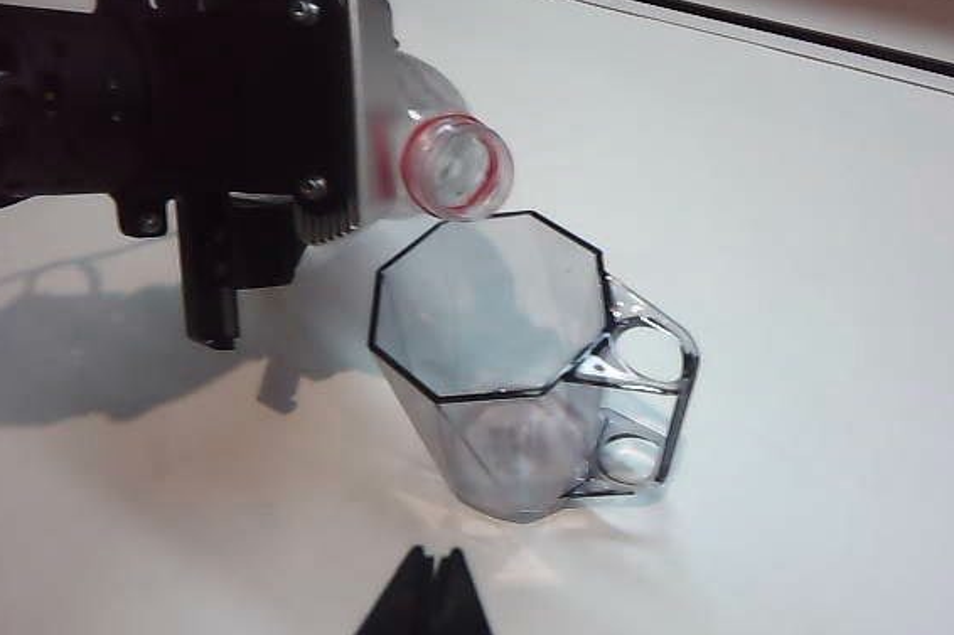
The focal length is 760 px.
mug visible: YES
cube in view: NO
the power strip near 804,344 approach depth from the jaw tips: power strip not found
